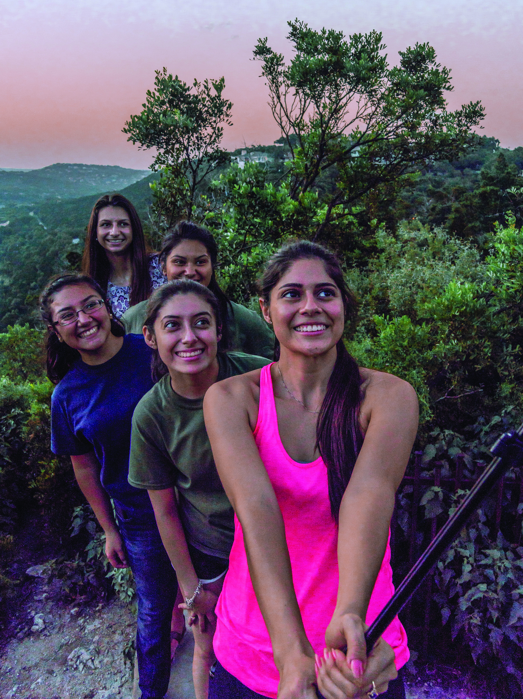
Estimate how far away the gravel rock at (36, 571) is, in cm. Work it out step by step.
Edges: (25, 571), (50, 572)
Real size ≈ 20.5 cm
Size in pixels = √((50 − 25)² + (572 − 571)²) = 25 px
Focal length ≈ 460 px
Distance = focal length × real size ÷ size in pixels = 460 × 20.5 ÷ 25 = 377.2 cm
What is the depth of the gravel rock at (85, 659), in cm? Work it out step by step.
Edges: (67, 661), (97, 654)
Real size ≈ 20.9 cm
Size in pixels = √((97 − 67)² + (661 − 654)²) = 31 px
Distance = focal length × real size ÷ size in pixels = 460 × 20.9 ÷ 31 = 310.1 cm
